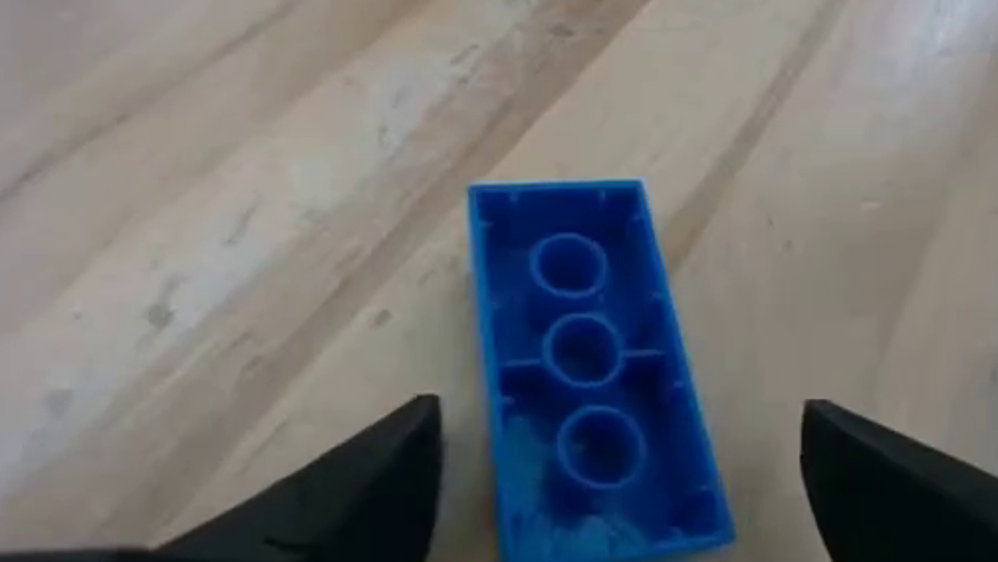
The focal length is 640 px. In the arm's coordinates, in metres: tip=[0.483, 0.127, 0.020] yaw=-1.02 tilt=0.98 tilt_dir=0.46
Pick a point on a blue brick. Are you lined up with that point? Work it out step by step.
Blue brick: at (592, 372)
Spot straight below the gripper: (626, 425)
Offset right in the image ≈ -0.008 m
Offset up in the image ≈ 0.005 m
Image right, in the arm's axes = (cos(yaw), sin(yaw)) = (cos(-1.02), sin(-1.02)) = (0.523, -0.852)
Image up, in the arm's axes = (-sin(yaw), cos(yaw)) = (0.852, 0.523)
Move = offset right · image right + offset up · image up = -0.008 · (0.523, -0.852) + 0.005 · (0.852, 0.523) = (0.000, 0.009) m
Goal = tip + move = (0.483, 0.127) + (0.000, 0.009) = (0.483, 0.136) m
Distance to move = √(0.000² + 0.009²) = 0.009 m
Lined up (within 0.02 m)? 0.009 < 0.02, so yes
